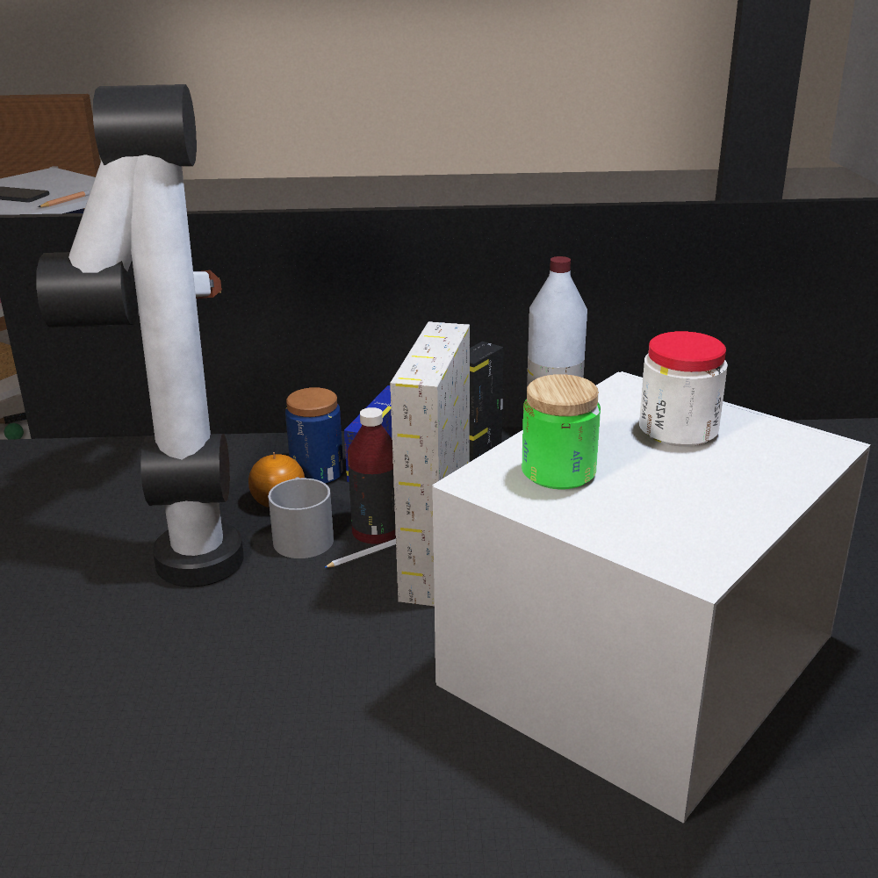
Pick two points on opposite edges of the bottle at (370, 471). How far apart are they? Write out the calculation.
Actual size ≈ 19.2 cm
Edges: (368, 408), (373, 542)
Size in pixels = sqrt((373 - 368)^2 + (542 - 408)^2) = 134 px
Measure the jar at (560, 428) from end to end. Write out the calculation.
Actual size ≈ 11.5 cm
Edges: (558, 488), (563, 374)
Size in pixels = sqrt((563 - 558)^2 + (488 - 374)^2) = 114 px
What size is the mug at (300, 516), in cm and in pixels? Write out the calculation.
Actual size ≈ 11.5 cm
Edges: (298, 477), (303, 557)
Size in pixels = sqrt((303 - 298)^2 + (557 - 477)^2) = 80 px
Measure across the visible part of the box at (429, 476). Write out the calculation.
Actual size ≈ 35.7 cm
Edges: (429, 322), (429, 605)
Size in pixels = 605 - 322 = 283 px
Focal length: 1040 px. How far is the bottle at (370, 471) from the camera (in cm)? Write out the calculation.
Depth = focal length * actual size / size in pixels = 1040 * 19.2 / 134 = 149.0 cm
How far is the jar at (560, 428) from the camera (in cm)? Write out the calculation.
Depth = focal length * actual size / size in pixels = 1040 * 11.5 / 114 = 104.9 cm
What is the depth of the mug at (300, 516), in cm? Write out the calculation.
Depth = focal length * actual size / size in pixels = 1040 * 11.5 / 80 = 149.5 cm
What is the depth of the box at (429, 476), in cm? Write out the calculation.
Depth = focal length * actual size / size in pixels = 1040 * 35.7 / 283 = 131.2 cm
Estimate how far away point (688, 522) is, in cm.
99.3
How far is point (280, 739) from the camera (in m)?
1.106
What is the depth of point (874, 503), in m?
1.515
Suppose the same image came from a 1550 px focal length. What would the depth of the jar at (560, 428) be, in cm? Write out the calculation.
Depth = focal length * actual size / size in pixels = 1550 * 11.5 / 114 = 156.4 cm
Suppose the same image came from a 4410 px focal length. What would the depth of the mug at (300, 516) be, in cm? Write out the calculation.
Depth = focal length * actual size / size in pixels = 4410 * 11.5 / 80 = 633.9 cm
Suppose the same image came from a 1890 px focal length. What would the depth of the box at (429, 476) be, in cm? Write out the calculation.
Depth = focal length * actual size / size in pixels = 1890 * 35.7 / 283 = 238.4 cm
